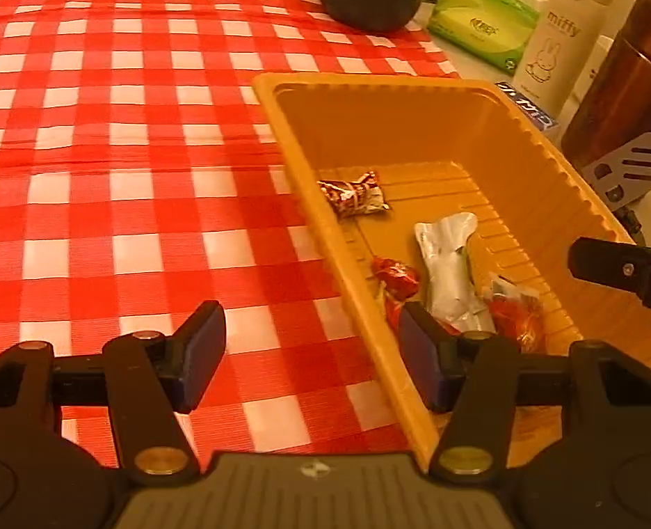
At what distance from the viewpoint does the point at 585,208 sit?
0.329 meters

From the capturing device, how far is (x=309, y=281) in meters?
0.309

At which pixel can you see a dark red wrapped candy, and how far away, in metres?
[355,195], 0.341 metres

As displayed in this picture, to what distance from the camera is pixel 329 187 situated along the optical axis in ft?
1.113

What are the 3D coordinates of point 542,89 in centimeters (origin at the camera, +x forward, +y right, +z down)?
(50.0, 23.5, -18.1)

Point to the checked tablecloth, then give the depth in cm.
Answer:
(84, 79), 37.4 cm

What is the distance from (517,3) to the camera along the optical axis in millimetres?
540

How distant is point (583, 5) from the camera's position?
42.4 cm

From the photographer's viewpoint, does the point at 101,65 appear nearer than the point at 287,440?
No

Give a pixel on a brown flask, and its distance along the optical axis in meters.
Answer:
(647, 72), 0.375 meters

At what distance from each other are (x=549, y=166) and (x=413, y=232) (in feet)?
0.374

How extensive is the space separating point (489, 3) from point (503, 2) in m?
0.017

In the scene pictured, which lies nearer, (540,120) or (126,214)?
(126,214)

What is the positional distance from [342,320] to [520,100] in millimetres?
319

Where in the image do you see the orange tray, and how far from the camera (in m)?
(564, 191), 0.343 m

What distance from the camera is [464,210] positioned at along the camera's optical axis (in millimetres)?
386

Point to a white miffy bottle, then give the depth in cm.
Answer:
(569,24), 44.3 cm

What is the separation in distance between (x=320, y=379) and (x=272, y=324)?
0.041 metres

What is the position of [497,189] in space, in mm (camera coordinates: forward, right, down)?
(392, 136, -56)

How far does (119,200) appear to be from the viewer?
0.307m

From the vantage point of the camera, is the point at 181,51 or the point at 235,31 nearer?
the point at 181,51

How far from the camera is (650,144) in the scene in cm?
37.3

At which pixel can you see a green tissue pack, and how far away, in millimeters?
(487, 17), 560 millimeters
